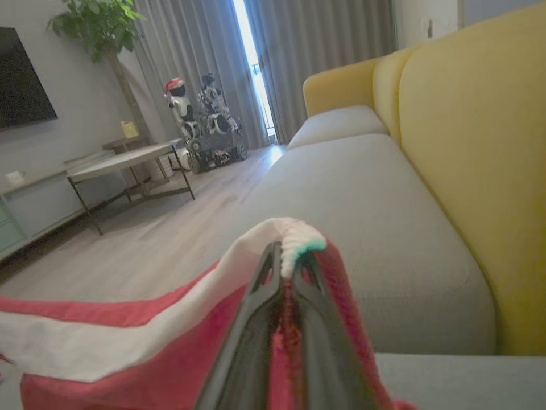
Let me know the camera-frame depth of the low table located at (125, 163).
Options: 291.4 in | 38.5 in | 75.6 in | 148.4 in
75.6 in
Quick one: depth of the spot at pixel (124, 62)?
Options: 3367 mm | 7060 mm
3367 mm
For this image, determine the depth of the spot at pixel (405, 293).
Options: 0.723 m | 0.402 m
0.402 m
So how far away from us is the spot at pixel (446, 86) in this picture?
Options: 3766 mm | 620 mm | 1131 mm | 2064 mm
620 mm
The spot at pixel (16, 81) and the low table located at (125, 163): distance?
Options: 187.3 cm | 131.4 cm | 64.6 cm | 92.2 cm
131.4 cm
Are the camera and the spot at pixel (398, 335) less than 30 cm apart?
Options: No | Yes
No
